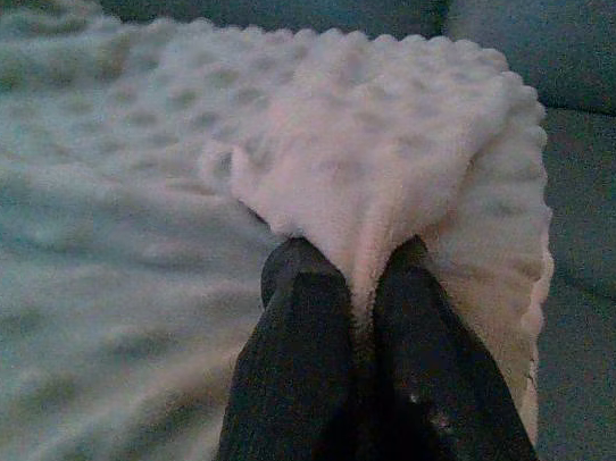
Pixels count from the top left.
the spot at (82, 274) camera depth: 9.9 cm
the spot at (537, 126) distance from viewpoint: 15.9 cm
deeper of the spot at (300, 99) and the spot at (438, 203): the spot at (300, 99)
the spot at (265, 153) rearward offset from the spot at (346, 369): 5.6 cm
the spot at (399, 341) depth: 6.6 cm
